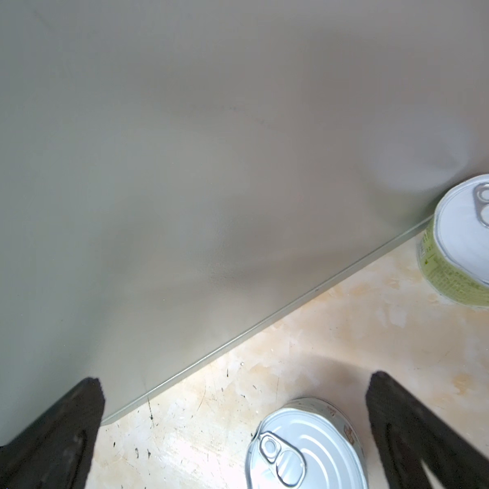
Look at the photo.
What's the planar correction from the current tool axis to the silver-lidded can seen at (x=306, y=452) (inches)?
1.9 in to the right, 4.2 in down
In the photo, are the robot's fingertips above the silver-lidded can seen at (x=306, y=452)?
yes
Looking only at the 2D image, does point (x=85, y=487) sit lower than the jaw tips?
yes
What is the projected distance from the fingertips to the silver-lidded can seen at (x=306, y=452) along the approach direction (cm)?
3.4 cm
